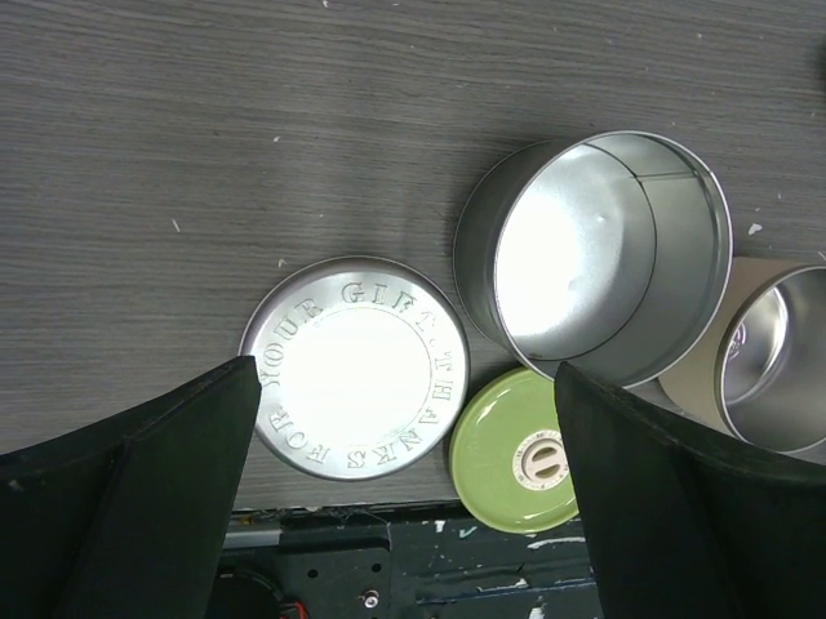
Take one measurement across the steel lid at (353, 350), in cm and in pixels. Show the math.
True span ~ 12.9 cm
Edge pixels: (335, 260), (380, 474)
Span in the image = sqrt((380 - 335)**2 + (474 - 260)**2) = 219 px
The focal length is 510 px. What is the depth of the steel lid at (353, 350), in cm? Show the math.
Distance from the camera = focal length * true span / span in the image = 510 * 12.9 / 219 = 30.0 cm
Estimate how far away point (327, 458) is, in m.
0.291
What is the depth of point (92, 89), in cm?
24.2
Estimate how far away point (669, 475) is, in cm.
8.4
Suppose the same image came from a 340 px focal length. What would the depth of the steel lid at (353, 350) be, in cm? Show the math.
Distance from the camera = focal length * true span / span in the image = 340 * 12.9 / 219 = 20.0 cm
